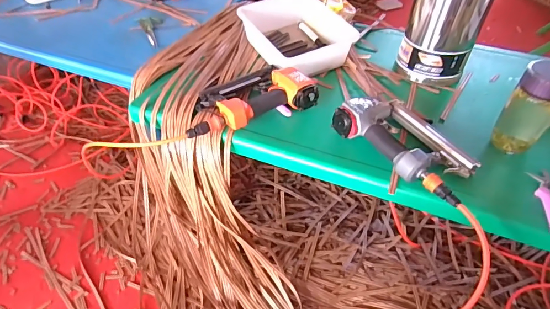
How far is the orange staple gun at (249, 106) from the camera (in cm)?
77.2
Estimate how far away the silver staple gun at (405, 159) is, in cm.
68.3
